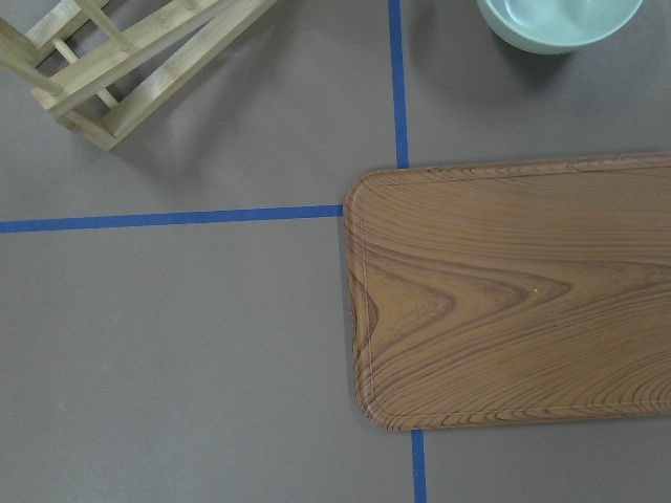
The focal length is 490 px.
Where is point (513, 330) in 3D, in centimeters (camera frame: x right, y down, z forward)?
(14.8, 6.4, 40.8)

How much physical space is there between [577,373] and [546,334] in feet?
0.13

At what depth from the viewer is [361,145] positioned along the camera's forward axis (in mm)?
427

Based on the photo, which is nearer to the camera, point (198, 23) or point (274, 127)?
point (198, 23)

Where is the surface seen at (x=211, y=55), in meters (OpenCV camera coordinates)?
(-0.109, -0.175, 0.427)

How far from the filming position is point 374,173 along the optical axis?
1.369 ft

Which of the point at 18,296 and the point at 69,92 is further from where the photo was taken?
the point at 18,296

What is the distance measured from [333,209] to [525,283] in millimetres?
174

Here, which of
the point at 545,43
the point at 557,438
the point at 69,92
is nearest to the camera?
the point at 69,92

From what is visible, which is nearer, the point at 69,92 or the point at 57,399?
the point at 69,92

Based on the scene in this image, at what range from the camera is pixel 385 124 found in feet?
1.40

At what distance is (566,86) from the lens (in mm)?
425

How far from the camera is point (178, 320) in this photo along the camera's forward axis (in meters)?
0.42

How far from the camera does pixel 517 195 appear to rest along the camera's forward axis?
41.1 cm

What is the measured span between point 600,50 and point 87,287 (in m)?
0.49

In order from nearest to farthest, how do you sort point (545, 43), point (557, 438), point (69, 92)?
point (69, 92) → point (545, 43) → point (557, 438)

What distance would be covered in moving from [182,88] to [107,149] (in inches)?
3.33

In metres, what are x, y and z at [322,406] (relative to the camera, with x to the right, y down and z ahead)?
(-0.012, 0.130, 0.417)

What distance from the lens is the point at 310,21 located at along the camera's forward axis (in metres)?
0.43

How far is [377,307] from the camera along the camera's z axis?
0.41 m

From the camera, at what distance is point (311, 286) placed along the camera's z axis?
1.387ft

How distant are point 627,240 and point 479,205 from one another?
128 mm

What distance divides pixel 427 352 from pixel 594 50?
0.990 feet
